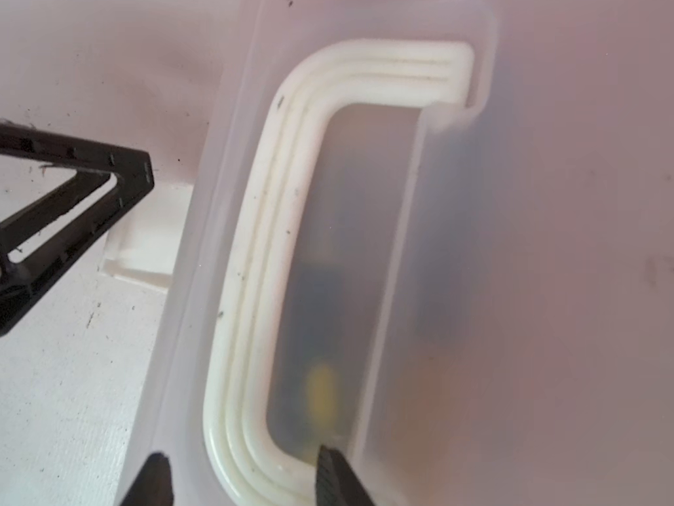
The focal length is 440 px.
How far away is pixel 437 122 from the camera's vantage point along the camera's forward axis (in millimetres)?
131

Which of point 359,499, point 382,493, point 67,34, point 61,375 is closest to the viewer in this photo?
point 359,499

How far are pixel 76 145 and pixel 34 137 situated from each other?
0.016 metres

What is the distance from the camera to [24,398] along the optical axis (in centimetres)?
25.9

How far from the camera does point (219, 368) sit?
0.415 feet

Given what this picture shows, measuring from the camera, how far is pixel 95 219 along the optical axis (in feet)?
0.481

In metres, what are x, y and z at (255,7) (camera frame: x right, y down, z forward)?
(-0.026, -0.074, 0.134)

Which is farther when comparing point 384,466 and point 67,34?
point 67,34

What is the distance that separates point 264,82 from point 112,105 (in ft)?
0.676

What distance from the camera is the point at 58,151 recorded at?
13.0 cm

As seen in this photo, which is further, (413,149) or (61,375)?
(61,375)

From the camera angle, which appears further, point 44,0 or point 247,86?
point 44,0

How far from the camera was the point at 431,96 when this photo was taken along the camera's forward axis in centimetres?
13.1

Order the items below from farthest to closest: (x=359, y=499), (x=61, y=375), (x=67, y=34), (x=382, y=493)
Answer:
(x=67, y=34) > (x=61, y=375) > (x=382, y=493) > (x=359, y=499)

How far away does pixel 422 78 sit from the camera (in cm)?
13.1

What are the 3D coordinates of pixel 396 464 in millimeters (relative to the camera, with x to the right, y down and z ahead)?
(14, 51, 125)

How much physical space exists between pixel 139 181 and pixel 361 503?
0.433 ft

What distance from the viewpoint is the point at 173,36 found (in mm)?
281

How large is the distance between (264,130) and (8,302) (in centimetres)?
9.4

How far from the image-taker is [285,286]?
13.1 cm

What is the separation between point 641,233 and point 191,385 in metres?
0.122

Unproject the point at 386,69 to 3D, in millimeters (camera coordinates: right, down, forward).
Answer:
(13, -50, 132)
